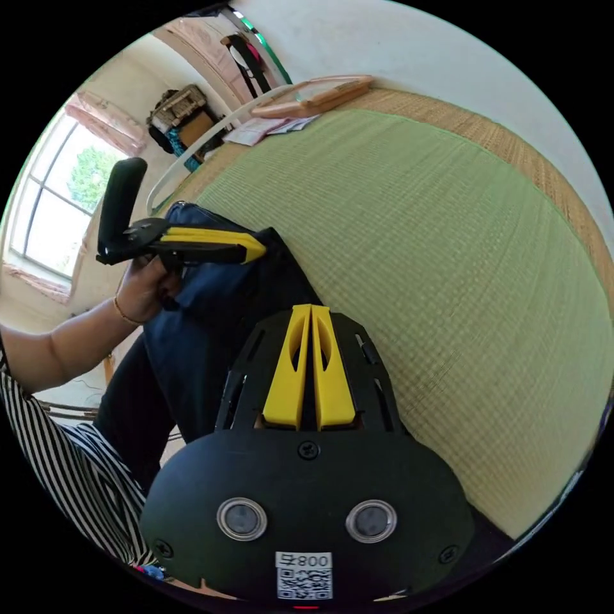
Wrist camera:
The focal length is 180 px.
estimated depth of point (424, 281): 8 in.
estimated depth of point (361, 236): 9 in.
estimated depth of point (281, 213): 12 in.
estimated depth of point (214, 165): 21 in.
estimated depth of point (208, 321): 11 in.
